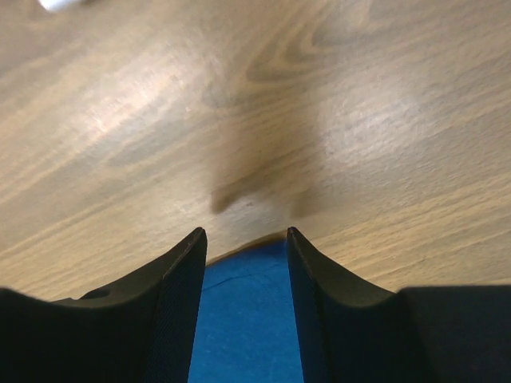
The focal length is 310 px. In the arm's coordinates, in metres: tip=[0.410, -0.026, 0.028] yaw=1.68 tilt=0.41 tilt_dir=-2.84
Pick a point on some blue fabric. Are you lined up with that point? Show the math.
Blue fabric: at (245, 335)
Where the gripper would land: (248, 219)
Offset right in the image ≈ -0.004 m
Offset up in the image ≈ -0.090 m
Image right, in the arm's axes = (cos(yaw), sin(yaw)) = (cos(1.68), sin(1.68)) = (-0.109, 0.994)
Image up, in the arm's axes = (-sin(yaw), cos(yaw)) = (-0.994, -0.109)
Move = offset right × image right + offset up × image up = -0.004 × (-0.109, 0.994) + (-0.090) × (-0.994, -0.109) = (0.090, 0.006) m
New position = tip + move = (0.410, -0.026) + (0.090, 0.006) = (0.500, -0.020) m
Length of the move = √(0.090² + 0.006²) = 0.090 m
Lined up (within 0.02 m)? 0.090 ≥ 0.02, so no
